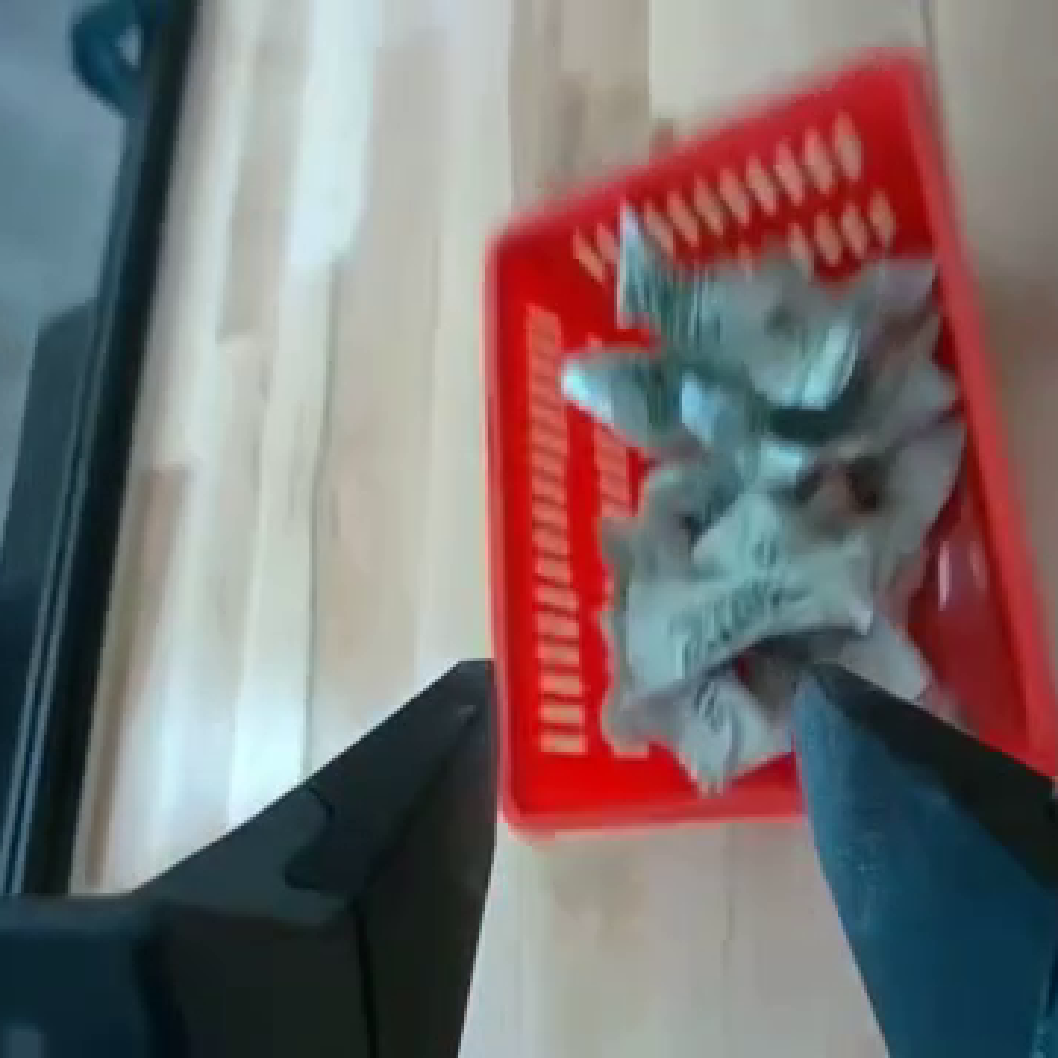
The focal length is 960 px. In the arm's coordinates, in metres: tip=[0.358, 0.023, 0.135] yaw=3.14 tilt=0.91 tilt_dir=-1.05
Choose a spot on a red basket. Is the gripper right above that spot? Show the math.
Red basket: at (821, 177)
Where the gripper would land: (927, 818)
Gap right in the image ≈ 0.008 m (as if seen from straight overhead; perspective puts the point's pixel left of the landing spot)
Gap up in the image ≈ 0.142 m
Image right, in the arm's axes = (cos(yaw), sin(yaw)) = (cos(3.14), sin(3.14)) = (-1.000, 0.002)
Image up, in the arm's axes = (-sin(yaw), cos(yaw)) = (-0.002, -1.000)
Move = gap right · image right + gap up · image up = 0.008 · (-1.000, 0.002) + 0.142 · (-0.002, -1.000) = (-0.008, -0.142) m
New position = tip + move = (0.358, 0.023) + (-0.008, -0.142) = (0.350, -0.119) m
Length of the move = √((-0.008)² + (-0.142)²) = 0.142 m
Lined up (within 0.02 m)? 0.142 ≥ 0.02, so no
